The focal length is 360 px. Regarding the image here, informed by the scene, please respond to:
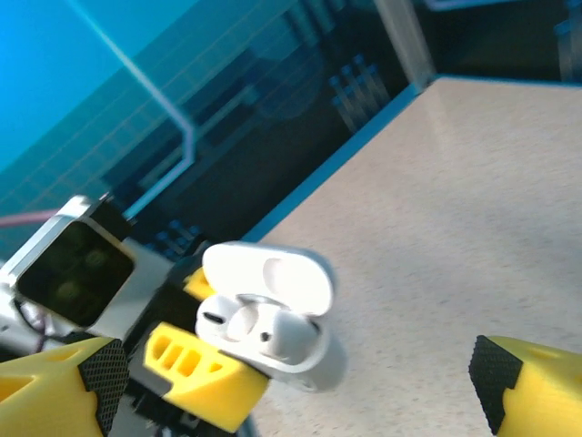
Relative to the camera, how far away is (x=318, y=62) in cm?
75.2

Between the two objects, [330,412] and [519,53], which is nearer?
[330,412]

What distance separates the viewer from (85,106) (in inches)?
24.08

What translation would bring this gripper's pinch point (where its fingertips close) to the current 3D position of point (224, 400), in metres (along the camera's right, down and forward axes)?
(-0.027, 0.033, 0.042)

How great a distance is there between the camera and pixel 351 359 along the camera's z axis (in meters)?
0.467

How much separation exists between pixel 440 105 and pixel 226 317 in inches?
28.78

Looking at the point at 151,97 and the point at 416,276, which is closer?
the point at 416,276

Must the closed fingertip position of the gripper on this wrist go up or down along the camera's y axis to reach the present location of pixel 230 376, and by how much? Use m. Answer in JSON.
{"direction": "down", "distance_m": 0.022}

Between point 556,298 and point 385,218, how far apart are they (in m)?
0.272

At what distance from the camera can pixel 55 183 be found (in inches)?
24.94

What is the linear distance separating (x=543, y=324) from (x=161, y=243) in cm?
67.3

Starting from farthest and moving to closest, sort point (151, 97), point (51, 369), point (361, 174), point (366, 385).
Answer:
point (361, 174) → point (151, 97) → point (366, 385) → point (51, 369)

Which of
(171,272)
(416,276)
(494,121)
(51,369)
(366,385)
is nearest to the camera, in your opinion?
(51,369)

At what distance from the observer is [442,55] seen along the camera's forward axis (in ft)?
2.562

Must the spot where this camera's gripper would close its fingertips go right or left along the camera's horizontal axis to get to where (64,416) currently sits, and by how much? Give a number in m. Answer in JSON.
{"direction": "left", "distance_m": 0.047}

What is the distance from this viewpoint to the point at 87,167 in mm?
647

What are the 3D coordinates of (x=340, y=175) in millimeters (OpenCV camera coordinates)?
(103, -100, 761)

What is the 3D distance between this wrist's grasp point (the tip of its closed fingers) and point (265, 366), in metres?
0.035

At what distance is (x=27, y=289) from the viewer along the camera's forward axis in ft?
0.481

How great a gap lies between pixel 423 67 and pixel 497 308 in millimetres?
628

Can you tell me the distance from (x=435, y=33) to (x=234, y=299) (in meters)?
0.816

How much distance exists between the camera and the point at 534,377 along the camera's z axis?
0.070m

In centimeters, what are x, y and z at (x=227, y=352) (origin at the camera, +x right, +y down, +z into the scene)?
(-2.5, 5.0, 13.7)

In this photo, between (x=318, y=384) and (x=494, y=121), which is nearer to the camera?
(x=318, y=384)

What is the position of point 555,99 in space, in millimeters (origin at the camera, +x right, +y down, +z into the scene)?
(421, -196, 564)

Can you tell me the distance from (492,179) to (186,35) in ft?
1.869

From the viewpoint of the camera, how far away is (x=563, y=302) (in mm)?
374
